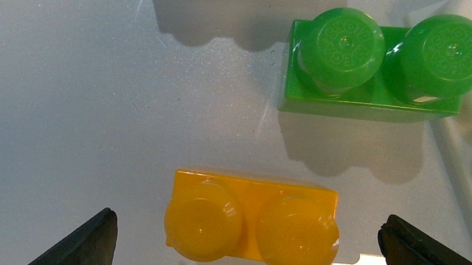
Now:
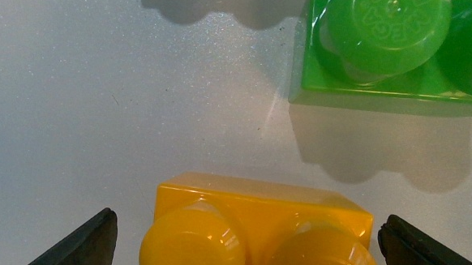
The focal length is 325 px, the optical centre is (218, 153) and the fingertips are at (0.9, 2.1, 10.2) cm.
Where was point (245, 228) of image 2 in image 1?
[242, 203]
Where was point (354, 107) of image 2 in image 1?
[326, 114]
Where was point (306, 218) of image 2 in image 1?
[289, 195]
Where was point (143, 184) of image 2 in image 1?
[157, 176]
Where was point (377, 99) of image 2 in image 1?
[342, 107]
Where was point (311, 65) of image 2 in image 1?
[292, 80]
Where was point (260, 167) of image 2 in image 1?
[255, 163]
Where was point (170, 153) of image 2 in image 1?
[181, 151]
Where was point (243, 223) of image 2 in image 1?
[240, 199]
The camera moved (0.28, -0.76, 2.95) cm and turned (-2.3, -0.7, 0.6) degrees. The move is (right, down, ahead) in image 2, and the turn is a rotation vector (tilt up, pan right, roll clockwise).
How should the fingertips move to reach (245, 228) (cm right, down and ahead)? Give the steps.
In image 1: (242, 203)
Lens distortion: small
With the camera's turn undone = (242, 203) rotated by (2.3, 0.7, -0.6) degrees = (246, 189)
Disparity in y = 189 − 228 = -39 px
Pixels from centre = 189 − 153 = 36 px
Depth = (focal length × move down − pixels from centre × move ahead) ÷ disparity = (325 × (-0.76) − 36 × 2.95) ÷ (-39) = (-247 − 106.2) ÷ (-39) = -353.2 ÷ (-39) = 9.1 cm
Right of the camera = (x − centre x) × depth ÷ focal length = (245 − 218) × 9.1 ÷ 325 = 0.8 cm
Down from the camera = (y − centre y) × depth ÷ focal length = (228 − 153) × 9.1 ÷ 325 = 2.1 cm
From the fingertips = (right, down, depth) − fingertips = (0.8, 2.1, 9.1) − (0.9, 2.1, 10.2) = (-0.1, 0.0, -1.1) cm
Between the fingers? yes
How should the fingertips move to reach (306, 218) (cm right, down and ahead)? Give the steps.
In image 1: (289, 195)
Lens distortion: small
With the camera's turn undone = (289, 195) rotated by (2.3, 0.7, -0.6) degrees = (293, 181)
Disparity in y = 181 − 218 = -37 px
Pixels from centre = 181 − 153 = 28 px
Depth = (focal length × move down − pixels from centre × move ahead) ÷ disparity = (325 × (-0.76) − 28 × 2.95) ÷ (-37) = (-247 − 82.6) ÷ (-37) = -329.6 ÷ (-37) = 8.9 cm
Right of the camera = (x − centre x) × depth ÷ focal length = (306 − 218) × 8.9 ÷ 325 = 2.4 cm
Down from the camera = (y − centre y) × depth ÷ focal length = (218 − 153) × 8.9 ÷ 325 = 1.8 cm
From the fingertips = (right, down, depth) − fingertips = (2.4, 1.8, 8.9) − (0.9, 2.1, 10.2) = (1.5, -0.3, -1.3) cm
Between the fingers? yes
